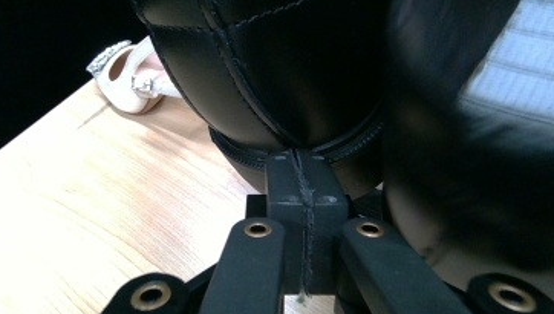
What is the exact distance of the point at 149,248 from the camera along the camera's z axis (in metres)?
0.258

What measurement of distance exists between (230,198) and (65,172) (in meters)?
0.191

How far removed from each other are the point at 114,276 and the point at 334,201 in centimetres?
23.3

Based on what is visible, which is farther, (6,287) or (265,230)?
(6,287)

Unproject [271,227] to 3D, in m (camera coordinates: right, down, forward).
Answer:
(-0.001, 0.015, 0.072)

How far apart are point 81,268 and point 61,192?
98 millimetres

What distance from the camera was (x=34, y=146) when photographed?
0.373 m

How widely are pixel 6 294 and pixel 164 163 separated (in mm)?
161

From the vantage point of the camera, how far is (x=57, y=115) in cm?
40.4

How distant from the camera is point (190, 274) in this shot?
23.8 cm

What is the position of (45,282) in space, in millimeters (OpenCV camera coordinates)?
(-184, 100, 256)

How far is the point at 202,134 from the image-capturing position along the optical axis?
0.331 meters

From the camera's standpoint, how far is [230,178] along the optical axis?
288 mm

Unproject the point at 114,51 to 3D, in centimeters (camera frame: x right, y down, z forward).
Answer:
(-19.1, -12.4, 38.3)

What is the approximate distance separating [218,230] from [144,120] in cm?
17.6

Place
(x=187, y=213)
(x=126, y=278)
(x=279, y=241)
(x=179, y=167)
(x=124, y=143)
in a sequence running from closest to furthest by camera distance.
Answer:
(x=279, y=241) → (x=126, y=278) → (x=187, y=213) → (x=179, y=167) → (x=124, y=143)

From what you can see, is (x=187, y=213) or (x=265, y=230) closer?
(x=265, y=230)

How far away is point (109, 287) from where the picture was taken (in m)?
0.244

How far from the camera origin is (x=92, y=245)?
27.0 cm

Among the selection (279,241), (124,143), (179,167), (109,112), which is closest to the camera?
(279,241)

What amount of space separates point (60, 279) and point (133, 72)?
0.183 meters

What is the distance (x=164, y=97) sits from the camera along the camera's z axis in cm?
38.4

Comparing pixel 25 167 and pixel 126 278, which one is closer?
pixel 126 278
